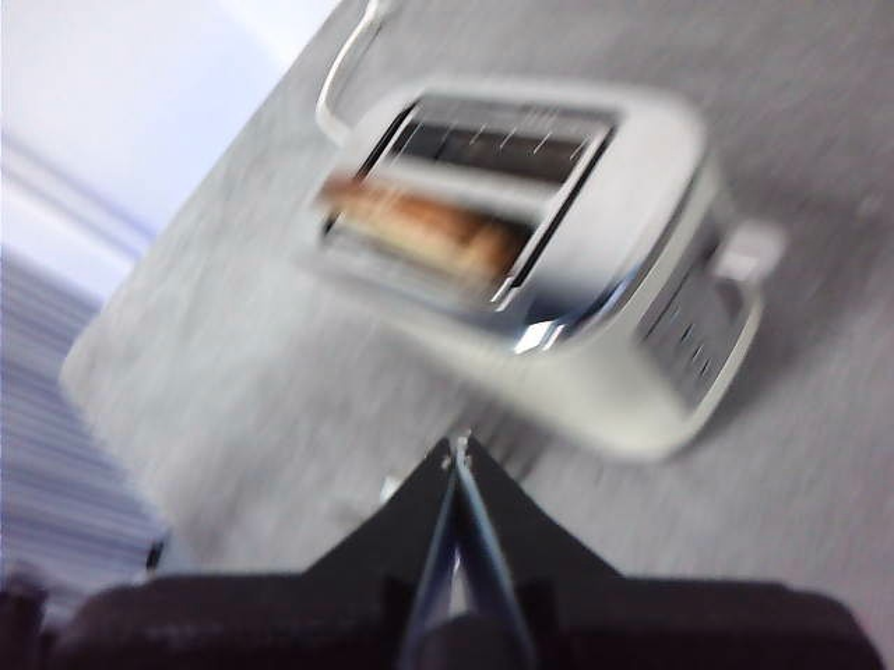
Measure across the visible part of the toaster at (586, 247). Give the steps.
Physical span ≈ 28.3 cm
Edge pixels: (359, 121), (751, 339)
Apparent span = √((751 - 359)² + (339 - 121)²) = 449 px
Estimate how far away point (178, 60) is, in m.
1.32
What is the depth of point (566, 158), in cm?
31.4
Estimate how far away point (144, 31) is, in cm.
126.3
